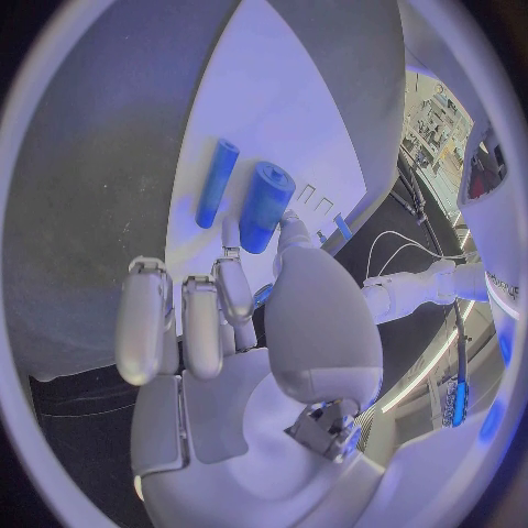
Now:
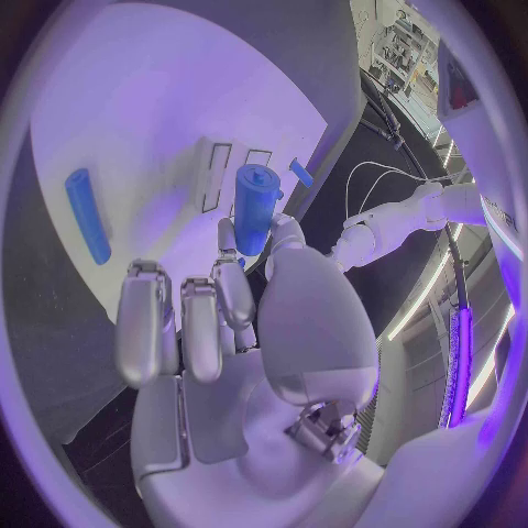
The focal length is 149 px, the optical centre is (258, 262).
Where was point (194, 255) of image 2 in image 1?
[249, 261]
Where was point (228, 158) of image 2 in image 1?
[310, 195]
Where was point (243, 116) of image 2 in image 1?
[324, 168]
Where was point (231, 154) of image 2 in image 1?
[313, 193]
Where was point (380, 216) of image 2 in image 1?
[396, 282]
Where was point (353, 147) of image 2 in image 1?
[381, 215]
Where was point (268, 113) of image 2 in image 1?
[337, 172]
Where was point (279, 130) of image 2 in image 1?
[339, 187]
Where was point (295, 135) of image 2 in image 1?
[346, 194]
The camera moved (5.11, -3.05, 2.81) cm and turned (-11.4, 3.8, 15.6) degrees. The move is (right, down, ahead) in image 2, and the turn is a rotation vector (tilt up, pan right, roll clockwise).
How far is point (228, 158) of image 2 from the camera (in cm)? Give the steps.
Match in image 1: (310, 195)
Lens distortion: too large to triangulate
Depth by eye ≈ 11.3 cm
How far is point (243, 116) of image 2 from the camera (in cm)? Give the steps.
Match in image 1: (324, 168)
Lens distortion: too large to triangulate
Depth by eye ≈ 10.7 cm
